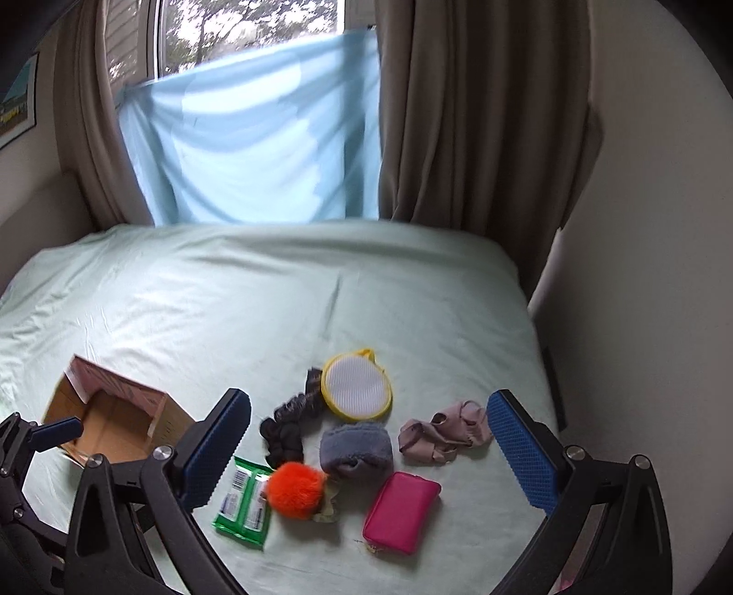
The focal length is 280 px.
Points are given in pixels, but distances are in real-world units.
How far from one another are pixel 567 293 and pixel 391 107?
2.133 feet

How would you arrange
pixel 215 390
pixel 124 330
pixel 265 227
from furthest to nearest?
pixel 265 227 → pixel 124 330 → pixel 215 390

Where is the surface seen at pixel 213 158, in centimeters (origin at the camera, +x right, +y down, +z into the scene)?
(-60.3, -61.1, 86.0)

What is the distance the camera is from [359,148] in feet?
2.68

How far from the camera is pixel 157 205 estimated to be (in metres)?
1.03

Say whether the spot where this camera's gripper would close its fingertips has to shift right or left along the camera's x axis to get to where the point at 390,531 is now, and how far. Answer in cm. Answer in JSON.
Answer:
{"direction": "right", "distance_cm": 2.5}

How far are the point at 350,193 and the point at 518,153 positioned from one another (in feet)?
1.93

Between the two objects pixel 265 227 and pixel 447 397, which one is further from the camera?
pixel 265 227

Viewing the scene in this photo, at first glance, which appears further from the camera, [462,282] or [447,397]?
[462,282]

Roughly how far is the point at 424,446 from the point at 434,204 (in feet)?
2.00

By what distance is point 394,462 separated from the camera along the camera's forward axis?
341mm

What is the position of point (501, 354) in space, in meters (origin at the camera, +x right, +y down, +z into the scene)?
(0.242, 0.075, 0.464)

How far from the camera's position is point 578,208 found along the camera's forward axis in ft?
1.78

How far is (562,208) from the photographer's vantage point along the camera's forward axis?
0.58 metres

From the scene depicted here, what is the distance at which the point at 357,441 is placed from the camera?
0.987ft

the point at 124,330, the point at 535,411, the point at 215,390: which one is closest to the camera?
the point at 535,411

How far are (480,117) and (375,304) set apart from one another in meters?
0.56

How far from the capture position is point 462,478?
317 millimetres

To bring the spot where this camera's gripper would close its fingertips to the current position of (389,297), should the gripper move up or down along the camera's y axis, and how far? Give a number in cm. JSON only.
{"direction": "up", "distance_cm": 7.0}

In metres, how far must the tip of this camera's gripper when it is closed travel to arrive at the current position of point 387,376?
0.32

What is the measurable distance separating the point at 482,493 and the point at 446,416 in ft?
0.41

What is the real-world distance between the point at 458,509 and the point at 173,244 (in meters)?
1.00

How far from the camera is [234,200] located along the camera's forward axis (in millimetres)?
992

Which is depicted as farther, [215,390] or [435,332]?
[435,332]

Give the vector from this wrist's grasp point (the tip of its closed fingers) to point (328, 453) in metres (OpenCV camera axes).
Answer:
(-0.046, 0.128, 0.170)

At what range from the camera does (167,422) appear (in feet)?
0.95

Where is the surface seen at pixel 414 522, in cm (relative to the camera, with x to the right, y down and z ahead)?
(5.3, 23.5, 24.9)
